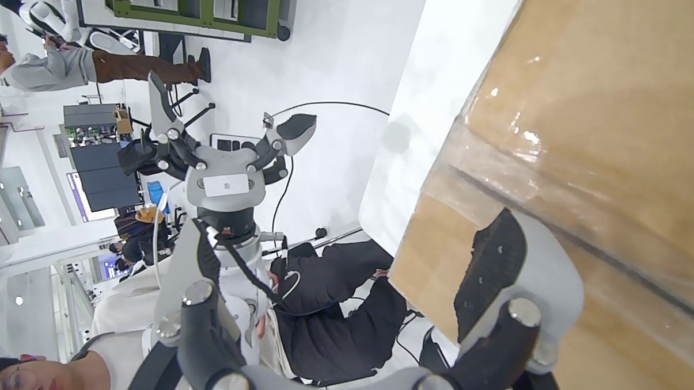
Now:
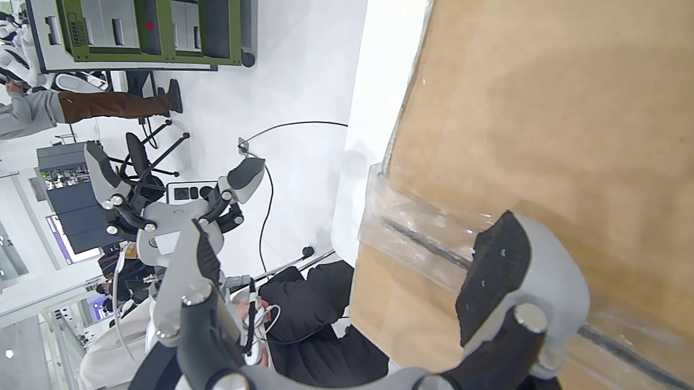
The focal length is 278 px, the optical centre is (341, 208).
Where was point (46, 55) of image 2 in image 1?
[85, 8]
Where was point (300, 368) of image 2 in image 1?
[307, 342]
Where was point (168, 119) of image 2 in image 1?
[195, 88]
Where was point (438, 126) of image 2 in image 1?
[537, 68]
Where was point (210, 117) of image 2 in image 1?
[237, 89]
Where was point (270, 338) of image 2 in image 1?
[279, 309]
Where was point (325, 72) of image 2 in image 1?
[360, 53]
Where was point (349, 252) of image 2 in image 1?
[376, 229]
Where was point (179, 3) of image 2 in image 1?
out of view
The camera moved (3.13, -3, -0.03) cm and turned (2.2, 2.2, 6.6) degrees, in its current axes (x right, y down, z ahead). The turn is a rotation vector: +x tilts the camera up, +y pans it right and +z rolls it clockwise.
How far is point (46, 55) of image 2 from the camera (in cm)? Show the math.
Match in image 1: (85, 8)
Lens distortion: too large to triangulate
Depth by eye: about 107.9 cm
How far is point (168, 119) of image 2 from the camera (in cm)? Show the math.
Match in image 1: (195, 88)
Lens distortion: small
Without the rotation = (195, 88) rotated by (-2.2, -2.2, -6.6) degrees = (171, 116)
Shift in x = 171 - 168 = 3 px, too small to triangulate
Depth by eye: about 263.5 cm
